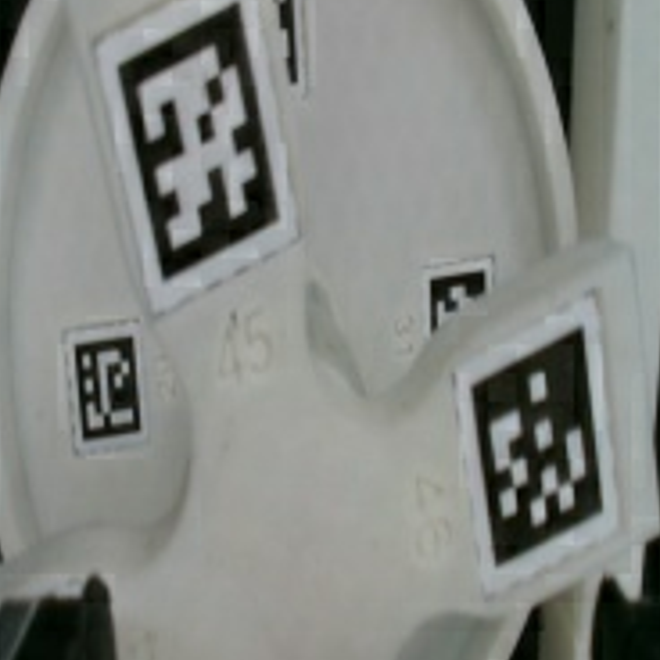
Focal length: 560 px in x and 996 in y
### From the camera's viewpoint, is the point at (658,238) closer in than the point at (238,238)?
no

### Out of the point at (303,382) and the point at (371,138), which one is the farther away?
the point at (371,138)

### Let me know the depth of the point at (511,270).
19.5 centimeters

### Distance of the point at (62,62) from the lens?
17.7 centimeters

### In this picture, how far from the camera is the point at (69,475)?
19.3 centimeters

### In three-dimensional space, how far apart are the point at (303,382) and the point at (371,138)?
10.9 centimeters

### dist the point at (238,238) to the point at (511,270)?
13.0 centimeters

